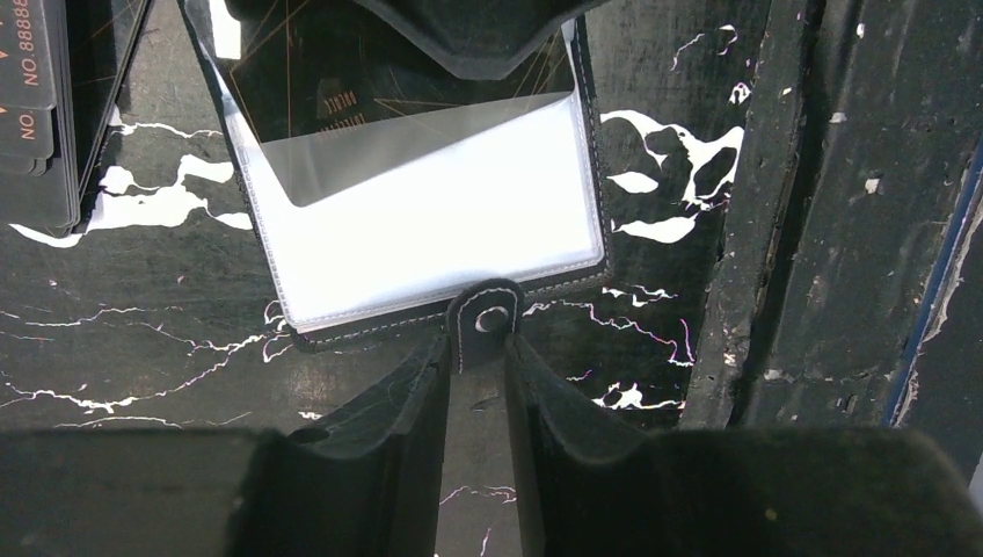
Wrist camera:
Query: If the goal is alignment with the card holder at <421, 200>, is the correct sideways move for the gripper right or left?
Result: left
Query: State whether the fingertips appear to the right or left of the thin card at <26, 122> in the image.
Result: right
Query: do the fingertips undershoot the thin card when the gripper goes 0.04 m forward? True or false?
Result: False
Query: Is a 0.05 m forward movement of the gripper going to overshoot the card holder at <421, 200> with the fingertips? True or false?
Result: True
